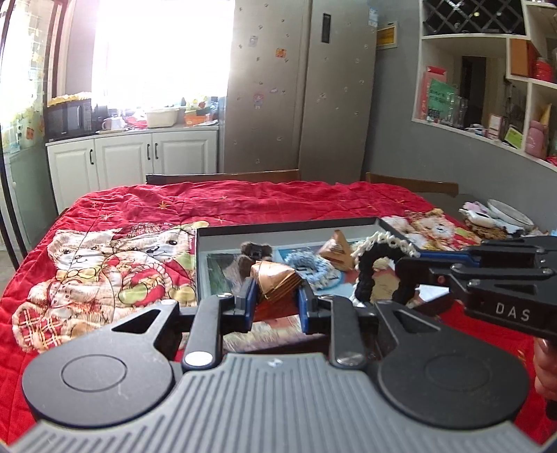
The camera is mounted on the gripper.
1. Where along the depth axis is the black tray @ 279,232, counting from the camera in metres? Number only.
0.40
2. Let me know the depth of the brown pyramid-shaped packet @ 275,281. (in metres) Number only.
0.15
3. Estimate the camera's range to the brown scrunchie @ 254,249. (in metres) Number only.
0.33
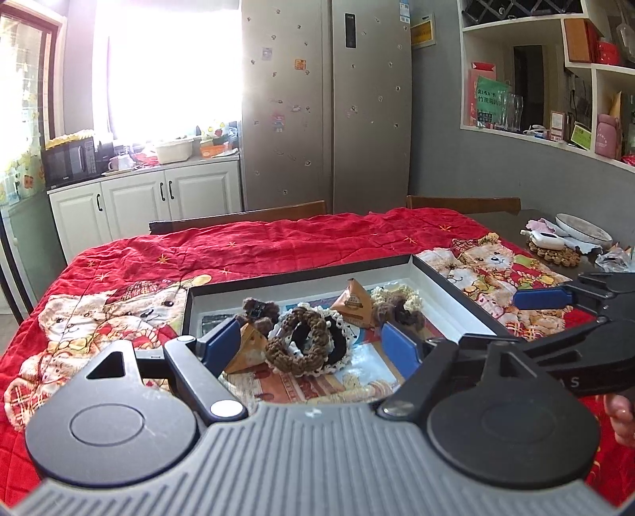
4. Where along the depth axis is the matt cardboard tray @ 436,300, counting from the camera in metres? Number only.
0.36
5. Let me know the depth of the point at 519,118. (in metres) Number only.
0.98
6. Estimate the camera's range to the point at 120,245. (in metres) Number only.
0.53
